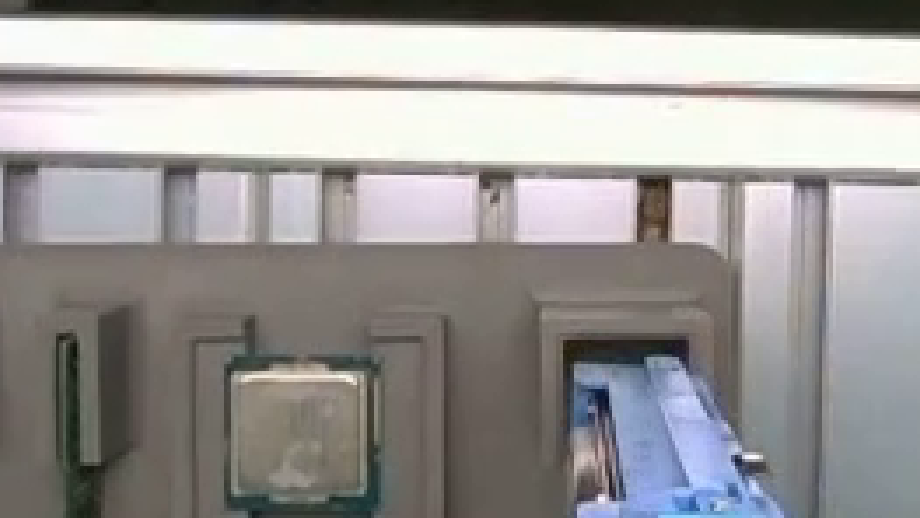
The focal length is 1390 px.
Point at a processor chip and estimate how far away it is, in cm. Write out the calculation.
Pixel: (302, 418)
Edges: (302, 362), (302, 509)
Apparent size = 509 - 362 = 147 px
Real size ~ 3.6 cm
Depth = focal length * real size / apparent size = 1390 * 3.6 / 147 = 34.0 cm
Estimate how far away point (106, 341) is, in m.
0.32
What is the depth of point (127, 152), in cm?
34.7
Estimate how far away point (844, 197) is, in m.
0.35
